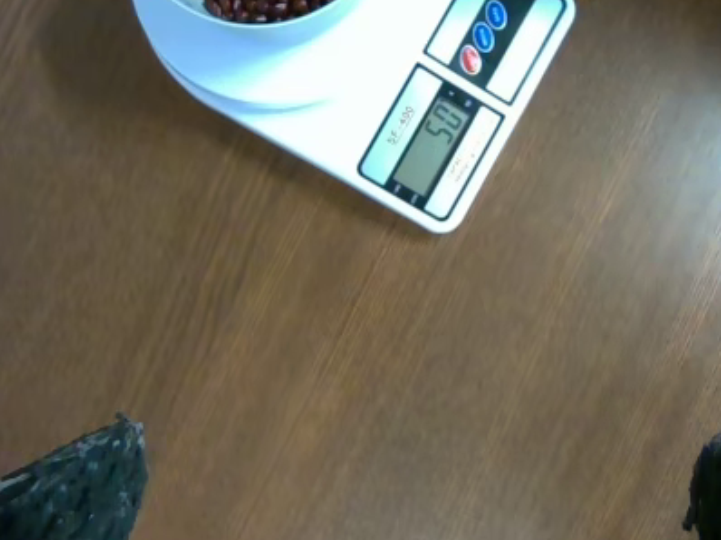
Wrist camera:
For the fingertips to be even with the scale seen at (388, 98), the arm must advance 24.7cm.
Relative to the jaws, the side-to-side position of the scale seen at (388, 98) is 2.1cm to the left.
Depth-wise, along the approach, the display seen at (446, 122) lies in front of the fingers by 24.6cm.
